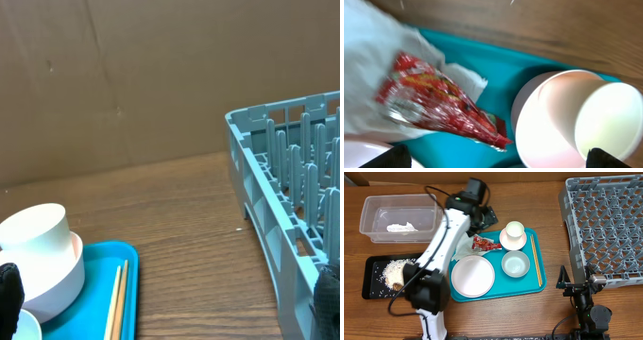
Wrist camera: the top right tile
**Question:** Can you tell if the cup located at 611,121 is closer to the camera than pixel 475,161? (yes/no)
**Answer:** Yes.

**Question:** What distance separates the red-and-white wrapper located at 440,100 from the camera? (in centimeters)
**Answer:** 20.3 centimeters.

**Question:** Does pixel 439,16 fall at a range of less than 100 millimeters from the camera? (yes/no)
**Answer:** No.

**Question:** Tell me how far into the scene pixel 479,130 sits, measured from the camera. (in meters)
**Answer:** 0.216 meters.

